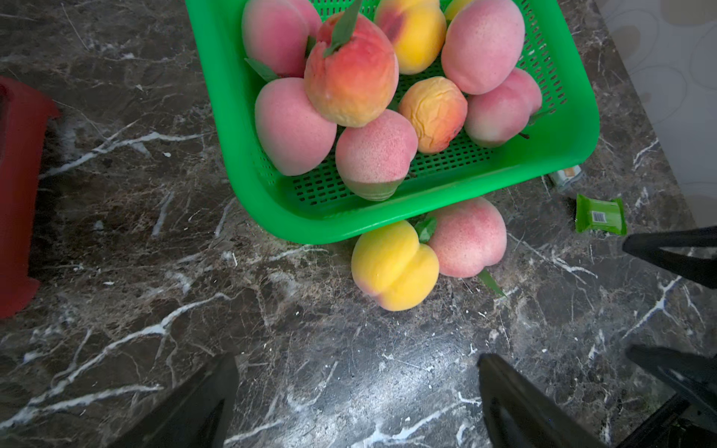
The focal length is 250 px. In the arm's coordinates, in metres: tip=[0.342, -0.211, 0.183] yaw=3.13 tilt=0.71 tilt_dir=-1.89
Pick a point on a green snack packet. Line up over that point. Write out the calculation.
Green snack packet: pixel (601, 215)
Where the gripper would land: (313, 310)
Gap right in the image ≈ 0.406 m
Gap up in the image ≈ 0.111 m
Image right, in the arm's axes = (cos(yaw), sin(yaw)) = (cos(3.13), sin(3.13)) = (-1.000, 0.012)
Image up, in the arm's axes = (-sin(yaw), cos(yaw)) = (-0.012, -1.000)
Move = gap right * image right + gap up * image up = 0.406 * (-1.000, 0.012) + 0.111 * (-0.012, -1.000) = (-0.407, -0.106) m
New position = tip + move = (0.342, -0.211) + (-0.407, -0.106) = (-0.065, -0.317) m
Distance to move = sqrt((-0.407)^2 + (-0.106)^2) = 0.421 m
Already lined up (within 0.02 m)? 0.421 >= 0.02, so no
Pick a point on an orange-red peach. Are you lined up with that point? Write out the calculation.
Orange-red peach: pixel (352, 80)
Where the gripper would land: (313, 310)
Gap right in the image ≈ 0.009 m
Gap up in the image ≈ 0.150 m
Image right, in the arm's axes = (cos(yaw), sin(yaw)) = (cos(3.13), sin(3.13)) = (-1.000, 0.012)
Image up, in the arm's axes = (-sin(yaw), cos(yaw)) = (-0.012, -1.000)
Move = gap right * image right + gap up * image up = 0.009 * (-1.000, 0.012) + 0.150 * (-0.012, -1.000) = (-0.011, -0.150) m
New position = tip + move = (0.342, -0.211) + (-0.011, -0.150) = (0.331, -0.361) m
Distance to move = sqrt((-0.011)^2 + (-0.150)^2) = 0.150 m
Lined up (within 0.02 m)? 0.150 >= 0.02, so no
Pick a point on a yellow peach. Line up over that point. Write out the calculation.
Yellow peach: pixel (434, 103)
Where the gripper would land: (313, 310)
Gap right in the image ≈ 0.109 m
Gap up in the image ≈ 0.191 m
Image right, in the arm's axes = (cos(yaw), sin(yaw)) = (cos(3.13), sin(3.13)) = (-1.000, 0.012)
Image up, in the arm's axes = (-sin(yaw), cos(yaw)) = (-0.012, -1.000)
Move = gap right * image right + gap up * image up = 0.109 * (-1.000, 0.012) + 0.191 * (-0.012, -1.000) = (-0.111, -0.190) m
New position = tip + move = (0.342, -0.211) + (-0.111, -0.190) = (0.231, -0.401) m
Distance to move = sqrt((-0.111)^2 + (-0.190)^2) = 0.220 m
Already lined up (within 0.02 m)? 0.220 >= 0.02, so no
